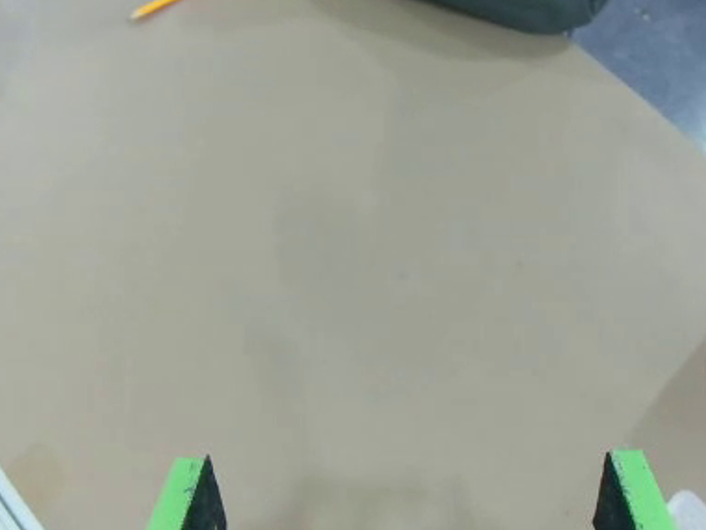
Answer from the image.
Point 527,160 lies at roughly 52 centimetres from the camera.
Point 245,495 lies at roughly 43 centimetres from the camera.
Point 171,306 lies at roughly 48 centimetres from the camera.
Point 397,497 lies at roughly 43 centimetres from the camera.
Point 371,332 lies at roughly 47 centimetres from the camera.
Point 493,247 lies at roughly 50 centimetres from the camera.
